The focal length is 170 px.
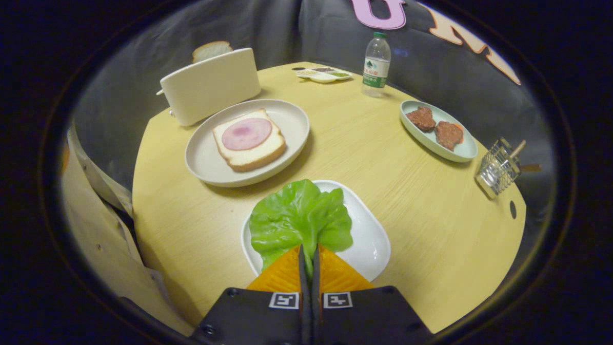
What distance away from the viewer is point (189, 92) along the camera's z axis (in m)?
0.25

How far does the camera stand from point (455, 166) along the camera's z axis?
0.23 m

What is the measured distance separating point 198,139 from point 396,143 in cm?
36.0

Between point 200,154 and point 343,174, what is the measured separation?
0.24 meters

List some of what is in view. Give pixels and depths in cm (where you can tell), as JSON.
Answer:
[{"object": "white tray", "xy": [372, 237], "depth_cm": 17.1}, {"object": "round plate", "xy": [205, 160], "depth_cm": 24.0}, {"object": "water bottle", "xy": [376, 64]}, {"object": "small divided sauce dish", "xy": [324, 74], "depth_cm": 46.0}, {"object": "round wooden table", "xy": [369, 145], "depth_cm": 27.5}, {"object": "wire basket", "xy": [497, 168]}]

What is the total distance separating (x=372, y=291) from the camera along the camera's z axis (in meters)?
0.06

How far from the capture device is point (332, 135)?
0.965 ft

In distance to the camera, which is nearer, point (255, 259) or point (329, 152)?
point (255, 259)

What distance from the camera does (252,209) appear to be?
20.0 cm

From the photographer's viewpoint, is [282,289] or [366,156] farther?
[366,156]

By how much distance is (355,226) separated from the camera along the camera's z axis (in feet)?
0.60

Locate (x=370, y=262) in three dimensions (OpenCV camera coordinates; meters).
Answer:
(0.071, 0.114, 0.152)

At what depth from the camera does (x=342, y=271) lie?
8.9 centimetres

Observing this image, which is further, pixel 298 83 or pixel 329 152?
pixel 298 83

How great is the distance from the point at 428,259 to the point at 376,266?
86mm

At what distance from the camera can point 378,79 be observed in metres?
0.33

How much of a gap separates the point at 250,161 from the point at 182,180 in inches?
5.60

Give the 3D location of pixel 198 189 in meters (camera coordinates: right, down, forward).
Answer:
(-0.168, 0.027, 0.222)
